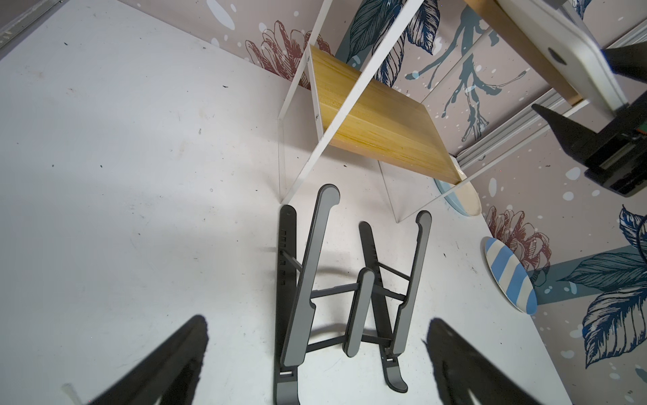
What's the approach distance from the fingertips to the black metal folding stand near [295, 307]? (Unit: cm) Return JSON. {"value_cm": 11.8}
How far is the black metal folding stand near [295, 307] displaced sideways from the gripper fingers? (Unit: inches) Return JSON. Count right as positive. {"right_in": -1.1}
